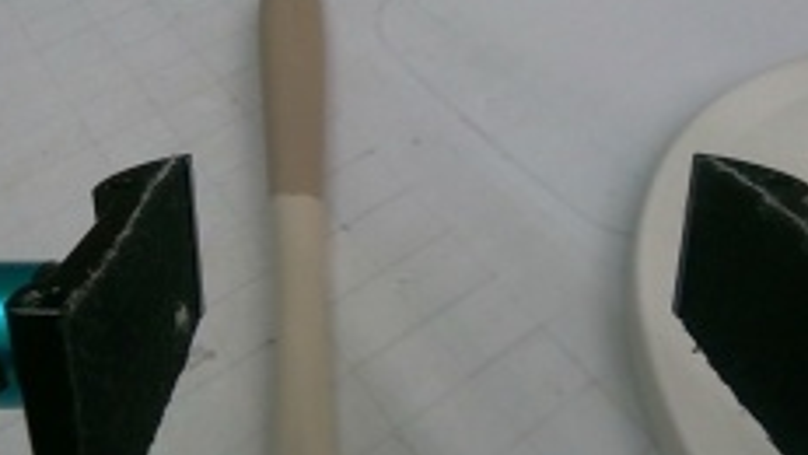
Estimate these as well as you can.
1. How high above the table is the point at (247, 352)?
0.000 meters
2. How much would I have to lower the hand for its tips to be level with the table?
0.092 meters
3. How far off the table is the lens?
0.183 meters
